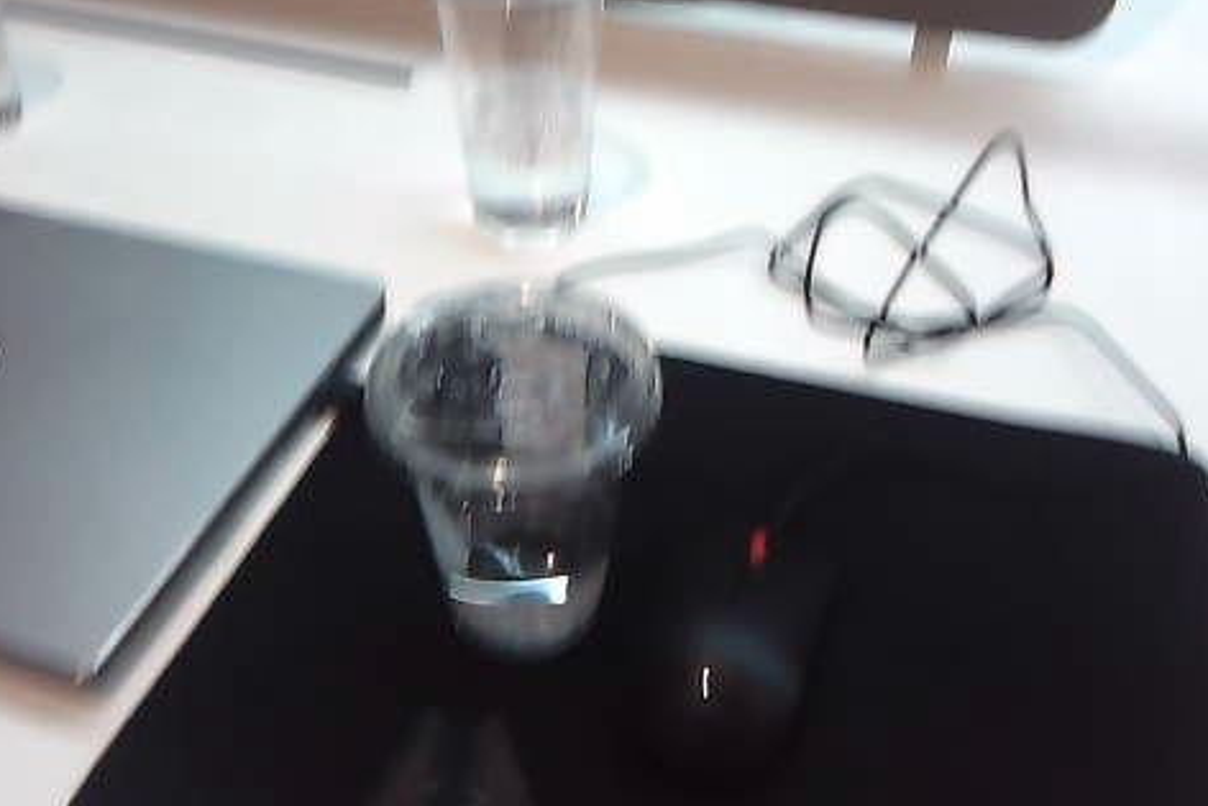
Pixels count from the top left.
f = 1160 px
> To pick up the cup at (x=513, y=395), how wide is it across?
8.2 centimetres
